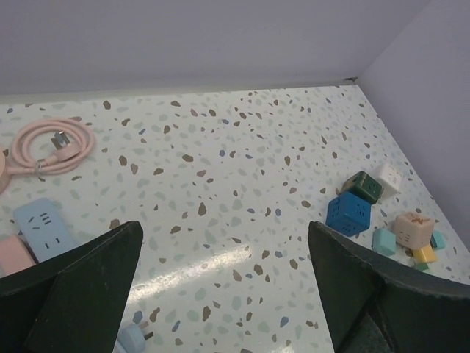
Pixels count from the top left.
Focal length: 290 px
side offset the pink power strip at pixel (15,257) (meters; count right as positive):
-0.266
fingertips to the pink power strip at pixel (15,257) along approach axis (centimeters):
8.1
